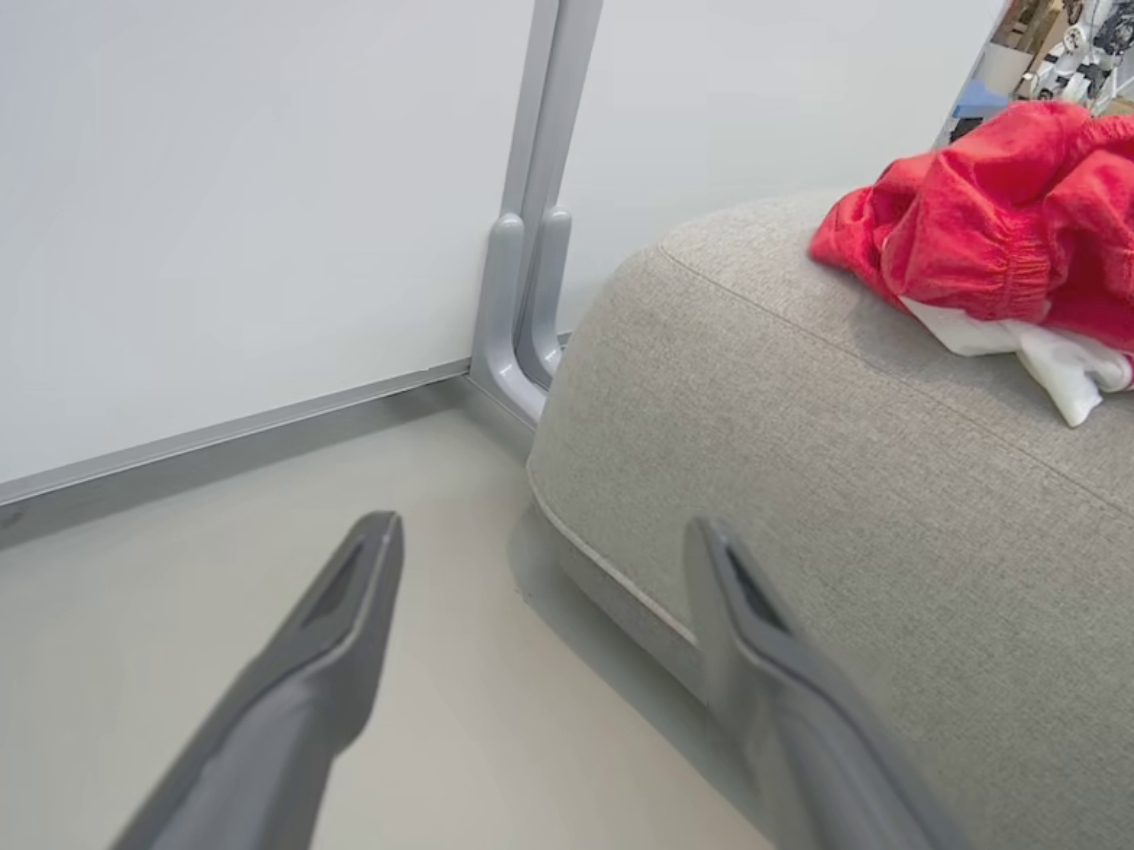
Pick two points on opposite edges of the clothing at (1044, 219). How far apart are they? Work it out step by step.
Actual span: about 14.7 cm
Edge pixels: (996, 117), (1125, 389)
Apparent span = sqrt((1125 - 996)^2 + (389 - 117)^2) = 301 px
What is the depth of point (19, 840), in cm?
41.0
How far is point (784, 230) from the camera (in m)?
0.456
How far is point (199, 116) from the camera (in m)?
0.456
